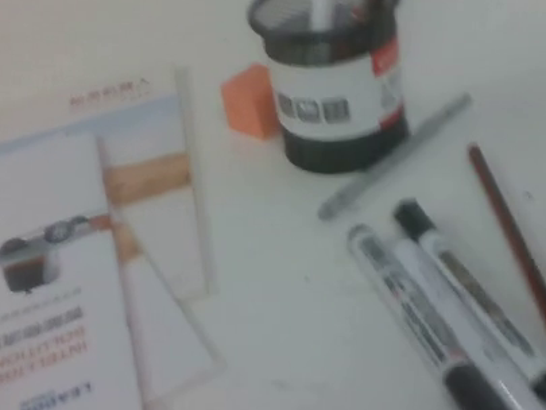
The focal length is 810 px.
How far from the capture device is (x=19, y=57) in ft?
2.618

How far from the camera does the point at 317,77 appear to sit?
1.612 ft

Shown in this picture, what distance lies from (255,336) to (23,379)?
123 millimetres

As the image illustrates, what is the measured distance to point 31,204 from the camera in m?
0.574

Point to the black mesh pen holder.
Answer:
(333, 74)

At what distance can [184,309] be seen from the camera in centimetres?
45.3

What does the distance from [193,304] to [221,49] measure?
32.6 centimetres

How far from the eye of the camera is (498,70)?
594mm

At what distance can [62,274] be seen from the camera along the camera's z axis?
0.500 metres

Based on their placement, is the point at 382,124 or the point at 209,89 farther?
the point at 209,89

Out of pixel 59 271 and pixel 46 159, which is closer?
pixel 59 271

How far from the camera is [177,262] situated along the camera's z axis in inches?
19.31

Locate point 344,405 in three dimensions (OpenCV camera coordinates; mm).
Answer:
(33, 93, 375)

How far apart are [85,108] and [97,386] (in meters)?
0.321

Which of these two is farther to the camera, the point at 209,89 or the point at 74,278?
the point at 209,89

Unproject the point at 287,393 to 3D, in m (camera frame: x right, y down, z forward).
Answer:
(0.007, 0.091, 0.389)

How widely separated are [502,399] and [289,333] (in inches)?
4.66

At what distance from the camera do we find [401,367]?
0.386 meters
